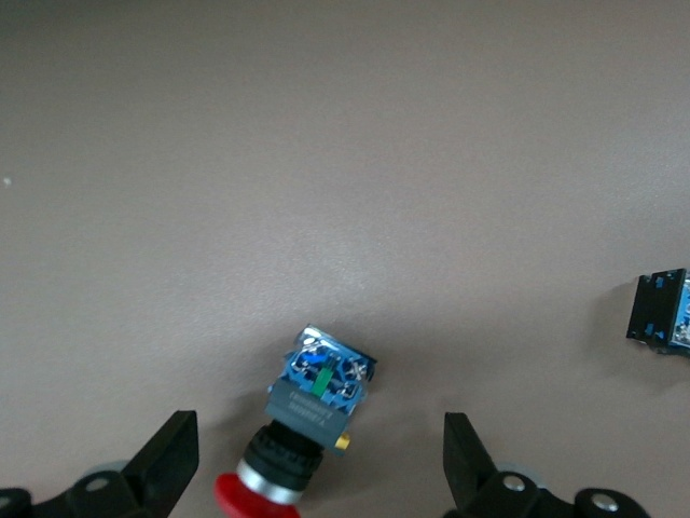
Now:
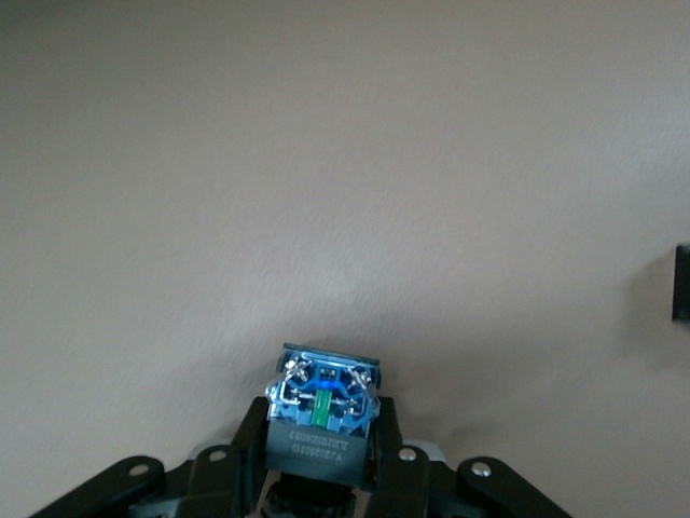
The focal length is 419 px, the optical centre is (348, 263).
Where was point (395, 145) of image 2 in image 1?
[416, 158]
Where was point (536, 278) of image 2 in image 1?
[520, 288]
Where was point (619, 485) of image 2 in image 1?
[562, 464]
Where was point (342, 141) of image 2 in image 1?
[371, 149]
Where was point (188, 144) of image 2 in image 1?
[238, 133]
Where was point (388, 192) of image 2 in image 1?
[406, 199]
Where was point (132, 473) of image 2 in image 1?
on the gripper
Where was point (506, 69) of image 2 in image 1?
[520, 105]
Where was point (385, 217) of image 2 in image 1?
[400, 220]
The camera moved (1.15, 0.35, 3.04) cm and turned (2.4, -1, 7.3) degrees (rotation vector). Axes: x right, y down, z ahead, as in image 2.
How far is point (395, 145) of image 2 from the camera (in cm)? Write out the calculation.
Match in image 1: (416, 158)
Lens distortion: small
Corrected for the turn = (416, 158) rotated by (-2.4, 1, -7.3) degrees = (410, 168)
Shift in y = 168 - 145 = 23 px
Pixels from centre = 168 - 263 = -95 px
Depth = (focal length * move down - pixels from centre * move ahead) / shift = (419 * 0.35 - (-95) * 3.04) / 23 = (146.65 - (-288.8)) / 23 = 435.45 / 23 = 18.9 cm
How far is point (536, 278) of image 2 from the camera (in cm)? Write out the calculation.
Match in image 1: (520, 288)
Lens distortion: small
Corrected for the turn = (520, 288) rotated by (-2.4, 1, -7.3) degrees = (532, 283)
Shift in y = 283 - 278 = 5 px, too small to triangulate
Depth: about 17.6 cm
